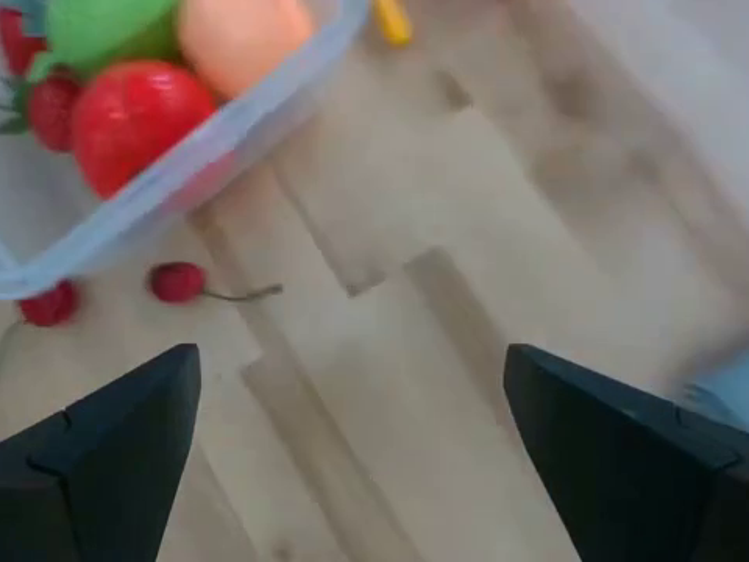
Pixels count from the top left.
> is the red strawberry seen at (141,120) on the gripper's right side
No
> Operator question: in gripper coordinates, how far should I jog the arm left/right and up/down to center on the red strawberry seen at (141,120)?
The alignment correction needed for the red strawberry seen at (141,120) in the gripper's own frame is 7.6 centimetres to the left and 4.5 centimetres up.
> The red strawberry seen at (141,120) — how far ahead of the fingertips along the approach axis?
Projected onto the approach axis, the distance from the fingertips to the red strawberry seen at (141,120) comes to 9.6 centimetres.
